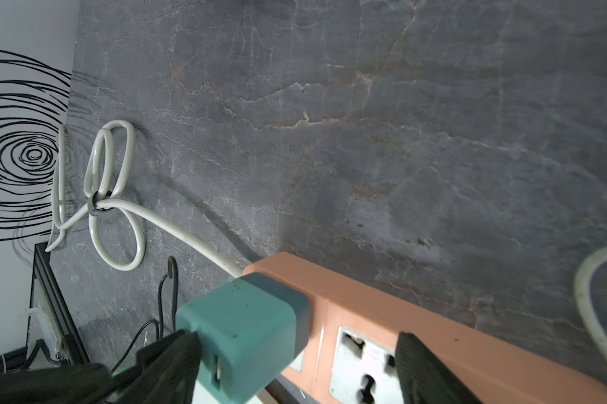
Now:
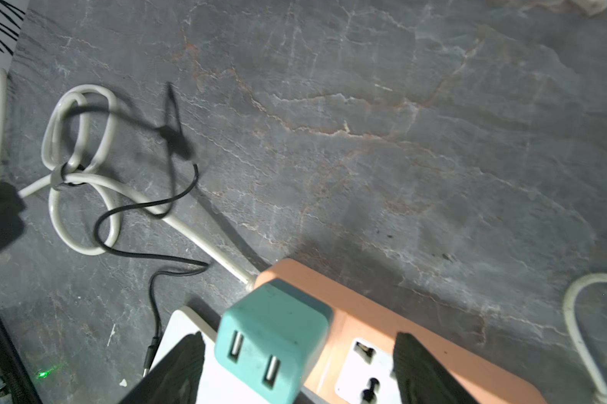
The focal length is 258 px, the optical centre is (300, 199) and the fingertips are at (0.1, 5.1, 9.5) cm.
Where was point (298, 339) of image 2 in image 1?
[239, 332]
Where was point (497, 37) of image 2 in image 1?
out of view
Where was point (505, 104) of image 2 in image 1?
[467, 51]
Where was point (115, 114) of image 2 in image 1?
[131, 142]
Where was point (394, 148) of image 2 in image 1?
[353, 127]
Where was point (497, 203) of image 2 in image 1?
[473, 170]
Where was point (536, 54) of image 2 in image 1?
out of view
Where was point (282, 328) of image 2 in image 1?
[227, 323]
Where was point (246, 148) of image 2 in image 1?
[224, 155]
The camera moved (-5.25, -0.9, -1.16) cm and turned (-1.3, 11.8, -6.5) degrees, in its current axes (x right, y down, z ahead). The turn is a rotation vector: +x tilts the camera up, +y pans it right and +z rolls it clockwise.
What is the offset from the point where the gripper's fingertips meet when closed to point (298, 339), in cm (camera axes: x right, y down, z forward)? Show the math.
Match in image 1: (239, 332)
Lens distortion: small
With the camera's turn undone = (239, 332) rotated by (1.3, -11.8, 6.5) degrees = (164, 324)
Disparity in x = 164 − 298 = -134 px
Pixels from centre = 164 − 300 = -136 px
Depth = (focal length × move right − pixels from centre × move ahead) ÷ disparity = (258 × (-5.25) − (-136) × (-1.16)) ÷ (-134) = (-1354.5 − 157.76) ÷ (-134) = -1512.26 ÷ (-134) = 11.3 cm
Right of the camera ≈ -0.1 cm
Down from the camera ≈ 5.7 cm
Offset = (right, down, depth) − fingertips = (-0.1, 5.7, 11.3) − (0.1, 5.1, 9.5) = (-0.2, 0.6, 1.8) cm
Between the fingers? maybe
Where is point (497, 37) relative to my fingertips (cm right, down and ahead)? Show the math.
Match in image 1: out of view, so can't triangulate
Estimated depth ≈ 13.5 cm
Right of the camera ≈ 10.4 cm
Down from the camera ≈ -7.9 cm
Offset = (right, down, depth) − fingertips = (10.4, -7.9, 13.5) − (0.1, 5.1, 9.5) = (10.3, -13.0, 4.0) cm
Between the fingers? no
